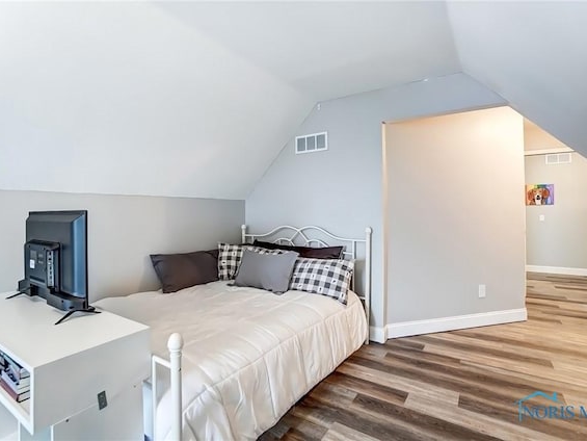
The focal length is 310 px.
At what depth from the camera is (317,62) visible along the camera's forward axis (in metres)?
2.35

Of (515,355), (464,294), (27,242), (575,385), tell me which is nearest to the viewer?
(27,242)

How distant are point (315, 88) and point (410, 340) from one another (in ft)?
8.34

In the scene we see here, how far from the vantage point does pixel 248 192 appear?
3767 mm

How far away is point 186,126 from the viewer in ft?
8.26

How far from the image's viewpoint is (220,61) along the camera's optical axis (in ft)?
7.11

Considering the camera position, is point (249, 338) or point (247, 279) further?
point (247, 279)

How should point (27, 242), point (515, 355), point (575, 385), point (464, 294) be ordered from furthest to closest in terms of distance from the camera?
1. point (464, 294)
2. point (515, 355)
3. point (575, 385)
4. point (27, 242)

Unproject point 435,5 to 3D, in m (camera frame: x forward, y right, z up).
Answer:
(1.68, 0.79, 1.18)

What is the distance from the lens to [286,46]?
6.90 ft

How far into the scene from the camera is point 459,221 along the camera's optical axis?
3201 millimetres

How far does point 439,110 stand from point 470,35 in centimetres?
90

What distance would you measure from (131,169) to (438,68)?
2.62 m

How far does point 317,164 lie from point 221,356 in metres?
2.24

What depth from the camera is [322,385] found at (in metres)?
2.14

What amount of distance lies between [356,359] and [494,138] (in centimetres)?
272

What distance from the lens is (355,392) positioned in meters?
2.05

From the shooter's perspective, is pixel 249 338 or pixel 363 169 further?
pixel 363 169

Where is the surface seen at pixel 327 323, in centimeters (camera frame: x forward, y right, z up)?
(220, 25, -75)

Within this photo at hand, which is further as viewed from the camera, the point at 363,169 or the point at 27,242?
the point at 363,169

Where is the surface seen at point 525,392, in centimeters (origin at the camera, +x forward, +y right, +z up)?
(201, 154, -114)

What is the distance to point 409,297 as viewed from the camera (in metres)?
3.02

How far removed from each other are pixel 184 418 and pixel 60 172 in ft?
6.42
